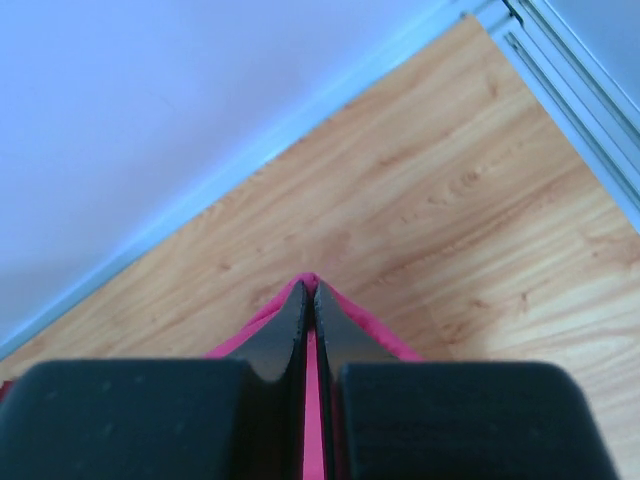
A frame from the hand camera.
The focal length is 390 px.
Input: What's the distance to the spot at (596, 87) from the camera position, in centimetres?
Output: 36.9 centimetres, roughly.
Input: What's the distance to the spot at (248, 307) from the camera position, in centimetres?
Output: 48.4 centimetres, roughly.
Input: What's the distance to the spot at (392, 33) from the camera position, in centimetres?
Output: 41.8 centimetres, roughly.
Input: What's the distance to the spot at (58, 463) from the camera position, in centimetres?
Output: 2.9 centimetres, roughly.
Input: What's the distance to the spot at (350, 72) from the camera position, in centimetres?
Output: 44.4 centimetres, roughly.
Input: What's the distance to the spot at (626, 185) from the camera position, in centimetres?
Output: 34.0 centimetres, roughly.
